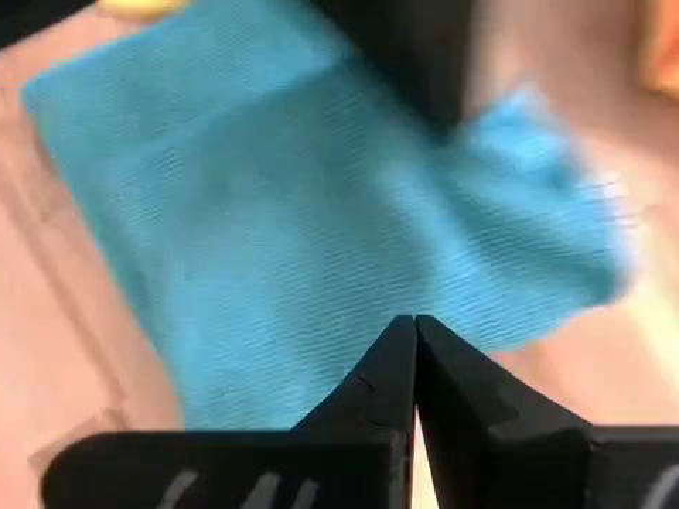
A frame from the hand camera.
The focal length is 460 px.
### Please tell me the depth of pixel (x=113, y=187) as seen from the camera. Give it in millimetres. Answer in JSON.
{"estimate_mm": 187}

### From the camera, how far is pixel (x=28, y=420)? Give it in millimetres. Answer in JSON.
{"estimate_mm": 180}

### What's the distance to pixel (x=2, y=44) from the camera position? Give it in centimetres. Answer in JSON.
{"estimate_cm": 19.9}

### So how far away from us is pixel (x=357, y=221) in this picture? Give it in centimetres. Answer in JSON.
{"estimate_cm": 17.6}

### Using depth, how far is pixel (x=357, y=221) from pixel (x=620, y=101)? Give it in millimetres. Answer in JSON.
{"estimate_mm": 113}

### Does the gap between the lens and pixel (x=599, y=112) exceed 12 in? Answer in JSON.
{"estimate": false}

